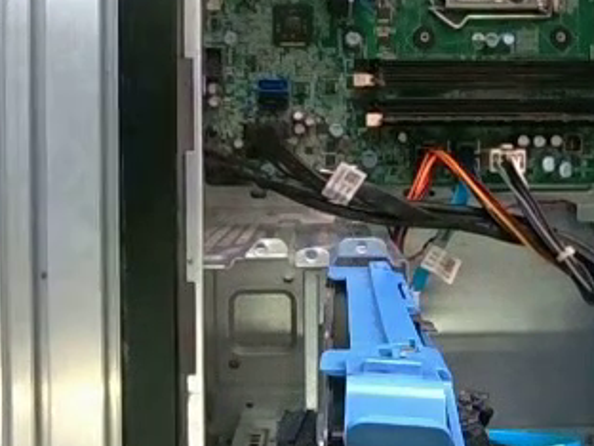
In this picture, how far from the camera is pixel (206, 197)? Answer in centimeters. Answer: 41.2
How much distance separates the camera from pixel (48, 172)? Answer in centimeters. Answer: 42.6
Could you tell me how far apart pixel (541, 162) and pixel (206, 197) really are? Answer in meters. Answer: 0.182
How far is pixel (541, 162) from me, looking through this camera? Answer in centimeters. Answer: 40.0
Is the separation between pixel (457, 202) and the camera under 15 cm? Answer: No.
